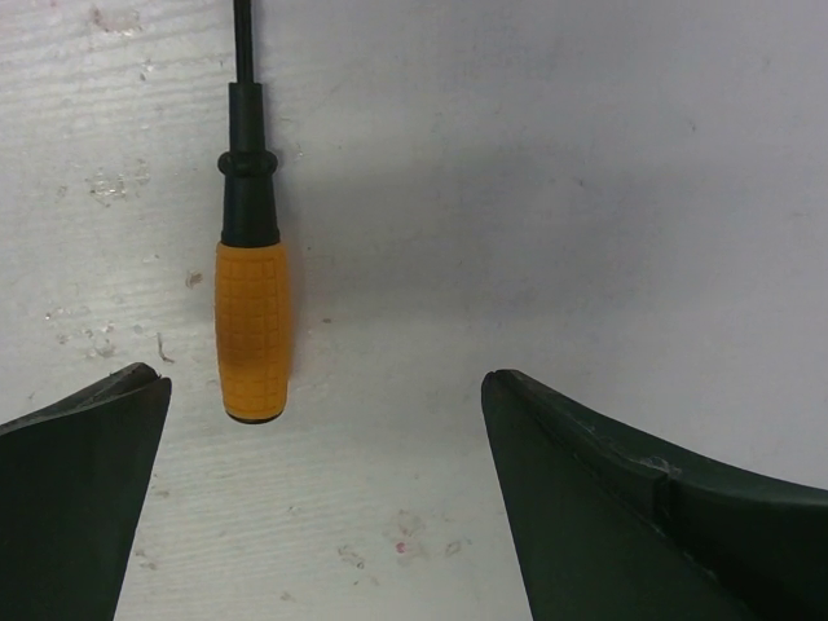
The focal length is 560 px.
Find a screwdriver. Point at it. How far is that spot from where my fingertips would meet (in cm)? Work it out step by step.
Where the fingertips would meet: pixel (321, 378), depth ≈ 14.9 cm
Screwdriver: pixel (251, 258), depth ≈ 15.2 cm
Ahead = object depth − fingertip depth = 15.2 − 14.9 = 0.3 cm
Right of the fingertips ≈ -1.9 cm
Down from the fingertips ≈ -3.2 cm
Total distance = √(ahead² + right² + down²) = √(0.3² + (-1.9)² + (-3.2)²) = 3.7 cm
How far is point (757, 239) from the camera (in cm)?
16.9
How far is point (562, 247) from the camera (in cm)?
17.0
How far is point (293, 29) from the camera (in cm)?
14.6
